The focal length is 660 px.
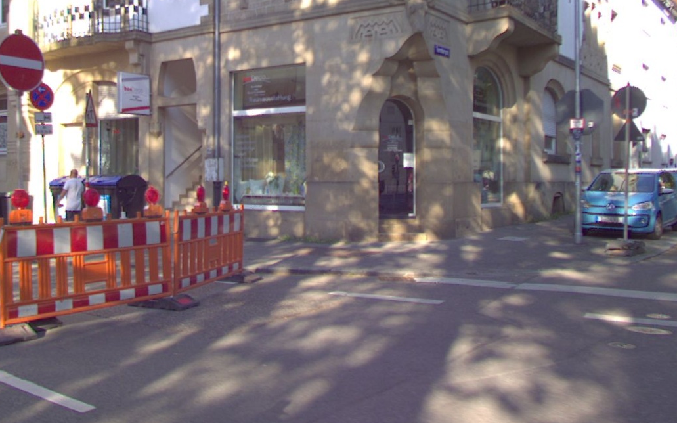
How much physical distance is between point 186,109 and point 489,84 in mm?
7993

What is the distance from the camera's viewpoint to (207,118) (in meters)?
15.2

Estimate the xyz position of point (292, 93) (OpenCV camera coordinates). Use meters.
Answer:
(-1.18, -2.91, 16.46)

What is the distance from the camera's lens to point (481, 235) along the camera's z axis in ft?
50.6

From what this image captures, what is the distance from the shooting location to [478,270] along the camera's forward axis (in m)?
11.3

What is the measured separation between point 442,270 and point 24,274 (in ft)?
25.3

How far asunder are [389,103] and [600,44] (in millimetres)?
14149

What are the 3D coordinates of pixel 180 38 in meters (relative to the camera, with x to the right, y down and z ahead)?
(-3.84, -4.09, 15.40)

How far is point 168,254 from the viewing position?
24.4ft

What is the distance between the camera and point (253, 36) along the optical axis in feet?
48.0

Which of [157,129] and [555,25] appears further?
[555,25]

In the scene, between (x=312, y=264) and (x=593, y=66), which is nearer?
(x=312, y=264)

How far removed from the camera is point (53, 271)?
1156 cm

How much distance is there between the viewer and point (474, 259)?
12.4m

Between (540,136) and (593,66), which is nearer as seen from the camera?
(540,136)

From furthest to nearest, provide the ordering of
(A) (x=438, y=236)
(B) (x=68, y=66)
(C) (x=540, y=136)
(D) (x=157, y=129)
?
(C) (x=540, y=136)
(B) (x=68, y=66)
(D) (x=157, y=129)
(A) (x=438, y=236)

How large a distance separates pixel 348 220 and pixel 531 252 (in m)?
3.51

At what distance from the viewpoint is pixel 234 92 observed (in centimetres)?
1530

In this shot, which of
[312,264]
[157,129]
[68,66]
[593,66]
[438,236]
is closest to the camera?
[312,264]

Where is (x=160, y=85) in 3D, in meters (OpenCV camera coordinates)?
(-4.49, -3.09, 15.96)

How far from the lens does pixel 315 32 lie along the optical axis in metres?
13.9

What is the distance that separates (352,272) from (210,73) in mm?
6811

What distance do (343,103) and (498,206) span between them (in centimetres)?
585
